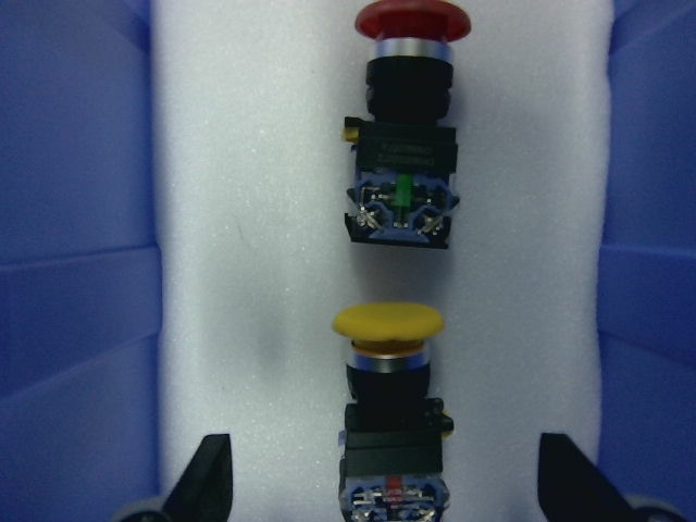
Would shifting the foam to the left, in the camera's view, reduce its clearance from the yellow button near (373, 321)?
no
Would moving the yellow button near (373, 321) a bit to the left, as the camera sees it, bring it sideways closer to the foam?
yes
